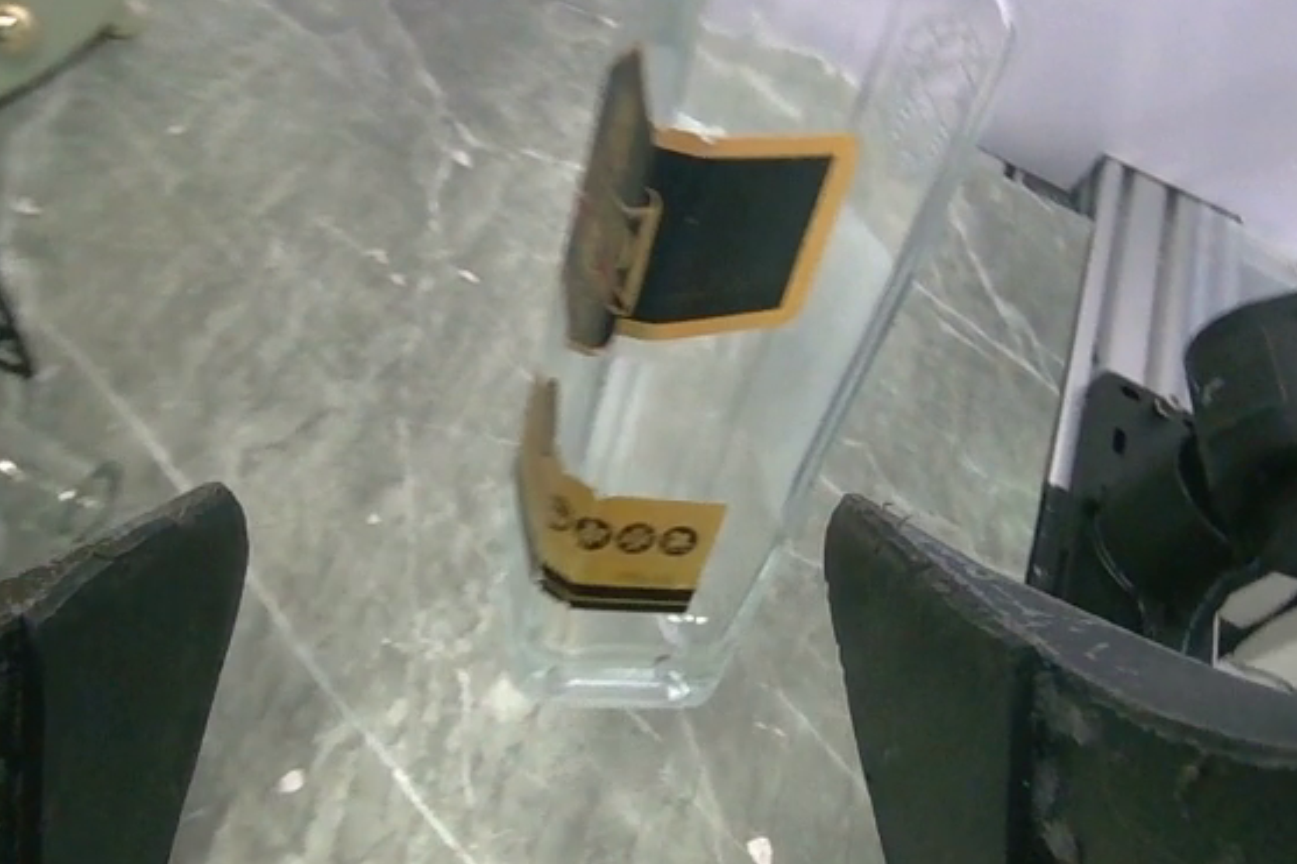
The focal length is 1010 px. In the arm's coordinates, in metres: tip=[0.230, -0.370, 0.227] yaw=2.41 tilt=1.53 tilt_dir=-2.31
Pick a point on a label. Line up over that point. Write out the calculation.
Label: at (620, 550)
Going straight down, the gripper lands at: (409, 850)
Offset right in the image ~ 0.033 m
Offset up in the image ~ 0.036 m
Image right, in the arm's axes = (cos(yaw), sin(yaw)) = (cos(2.41), sin(2.41)) = (-0.744, 0.668)
Image up, in the arm's axes = (-sin(yaw), cos(yaw)) = (-0.668, -0.744)
Move = offset right * image right + offset up * image up = 0.033 * (-0.744, 0.668) + 0.036 * (-0.668, -0.744) = (-0.049, -0.005) m
New position = tip + move = (0.230, -0.370) + (-0.049, -0.005) = (0.181, -0.375) m
Length of the move = sqrt((-0.049)**2 + (-0.005)**2) = 0.049 m
Lined up already (within 0.02 m)? 0.049 >= 0.02, so no
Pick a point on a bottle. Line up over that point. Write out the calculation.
Bottle: at (804, 73)
Going straight down, the gripper lands at: (409, 850)
Offset right in the image ~ 0.043 m
Offset up in the image ~ 0.082 m
Image right, in the arm's axes = (cos(yaw), sin(yaw)) = (cos(2.41), sin(2.41)) = (-0.744, 0.668)
Image up, in the arm's axes = (-sin(yaw), cos(yaw)) = (-0.668, -0.744)
Move = offset right * image right + offset up * image up = 0.043 * (-0.744, 0.668) + 0.082 * (-0.668, -0.744) = (-0.087, -0.032) m
New position = tip + move = (0.230, -0.370) + (-0.087, -0.032) = (0.143, -0.402) m
Length of the move = sqrt((-0.087)**2 + (-0.032)**2) = 0.093 m
Lined up already (within 0.02 m)? 0.093 >= 0.02, so no
